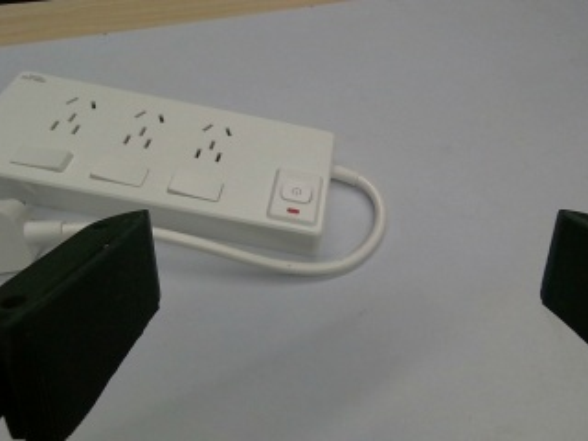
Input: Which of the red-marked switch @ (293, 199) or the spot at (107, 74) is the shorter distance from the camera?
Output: red-marked switch @ (293, 199)
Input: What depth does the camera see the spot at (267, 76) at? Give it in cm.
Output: 33.4
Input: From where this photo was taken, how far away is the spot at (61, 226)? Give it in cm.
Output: 21.3
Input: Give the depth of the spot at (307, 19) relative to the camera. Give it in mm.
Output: 390
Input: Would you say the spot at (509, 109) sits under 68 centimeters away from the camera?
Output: Yep.
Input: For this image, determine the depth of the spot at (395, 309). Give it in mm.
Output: 228
